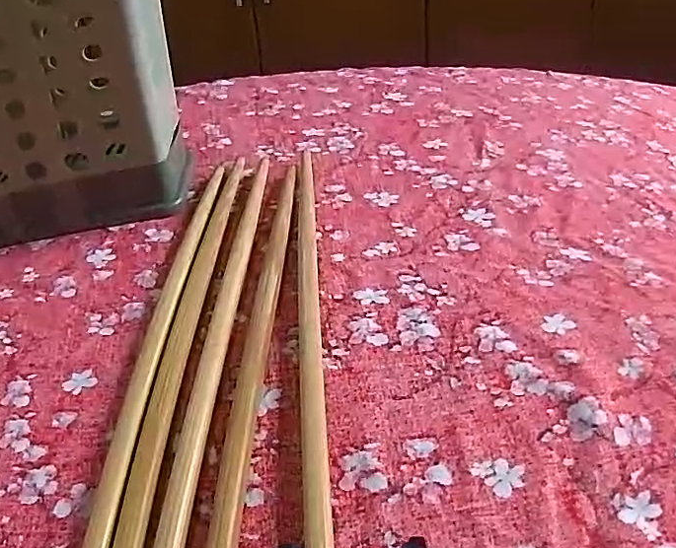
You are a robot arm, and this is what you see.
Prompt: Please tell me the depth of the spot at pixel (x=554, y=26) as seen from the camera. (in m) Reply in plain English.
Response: Looking through the camera, the spot at pixel (x=554, y=26) is about 1.321 metres away.

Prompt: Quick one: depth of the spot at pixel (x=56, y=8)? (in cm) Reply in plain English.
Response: Looking through the camera, the spot at pixel (x=56, y=8) is about 18.2 centimetres away.

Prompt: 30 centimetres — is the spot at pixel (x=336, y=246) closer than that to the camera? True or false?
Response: true

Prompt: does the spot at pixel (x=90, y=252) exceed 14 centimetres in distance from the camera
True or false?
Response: true

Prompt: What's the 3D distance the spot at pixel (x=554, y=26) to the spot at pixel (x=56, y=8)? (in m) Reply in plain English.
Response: The 3D distance between the spot at pixel (x=554, y=26) and the spot at pixel (x=56, y=8) comes to 1.388 metres.

